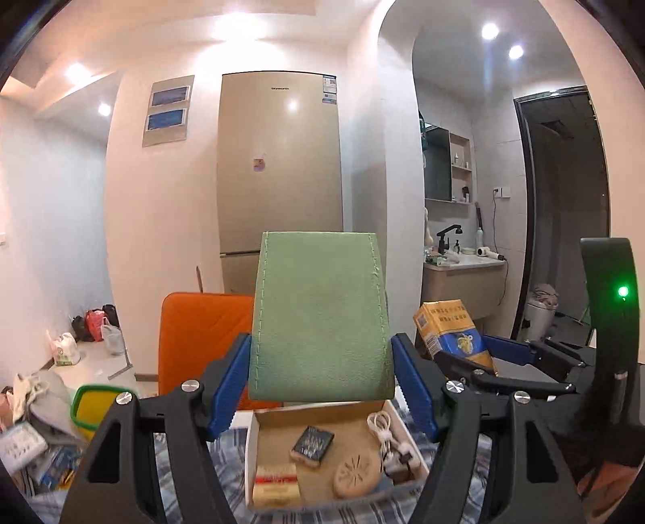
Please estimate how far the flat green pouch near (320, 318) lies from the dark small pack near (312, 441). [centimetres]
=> ~31.1cm
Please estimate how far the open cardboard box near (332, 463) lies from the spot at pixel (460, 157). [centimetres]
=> ~218.3cm
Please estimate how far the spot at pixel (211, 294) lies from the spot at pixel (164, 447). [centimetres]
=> ~41.3cm
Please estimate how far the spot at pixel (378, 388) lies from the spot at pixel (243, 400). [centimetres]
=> ~58.8cm
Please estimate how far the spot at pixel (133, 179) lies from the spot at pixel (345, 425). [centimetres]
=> ~170.9cm
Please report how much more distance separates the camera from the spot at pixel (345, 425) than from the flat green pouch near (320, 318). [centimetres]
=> ~25.0cm
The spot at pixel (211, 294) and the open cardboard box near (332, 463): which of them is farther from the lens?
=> the spot at pixel (211, 294)
